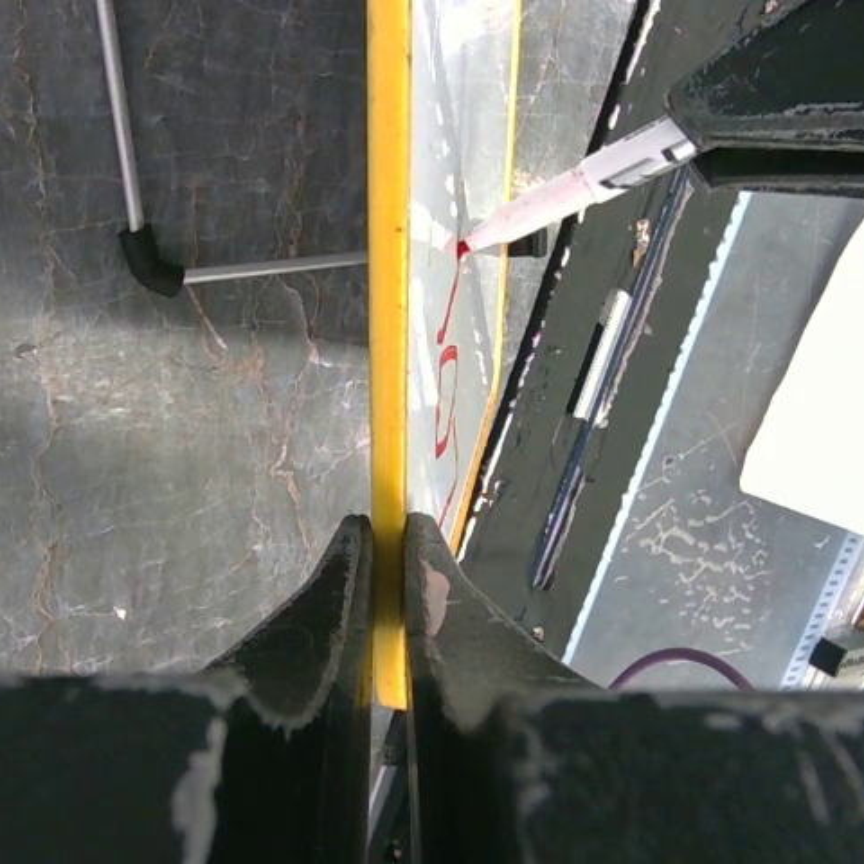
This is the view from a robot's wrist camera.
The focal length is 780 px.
How far from the camera would you say the marker at pixel column 654, row 148 is, in centimeters? Format: JSON
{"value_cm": 15.3}
how far left or right do the fingers have to go to be in line with the marker at pixel column 654, row 148
Answer in centimeters. Format: JSON Count right as positive.
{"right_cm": 5.3}
